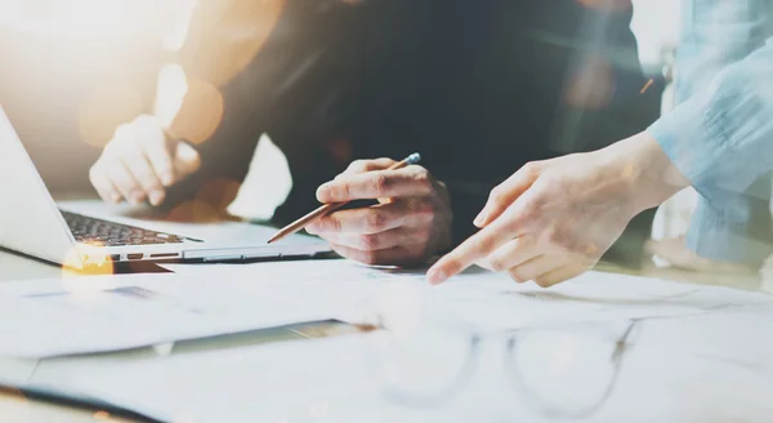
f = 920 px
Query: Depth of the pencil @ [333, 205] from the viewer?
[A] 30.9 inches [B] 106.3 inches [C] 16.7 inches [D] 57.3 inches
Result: [A] 30.9 inches
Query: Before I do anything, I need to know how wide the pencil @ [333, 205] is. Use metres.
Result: 0.006 metres
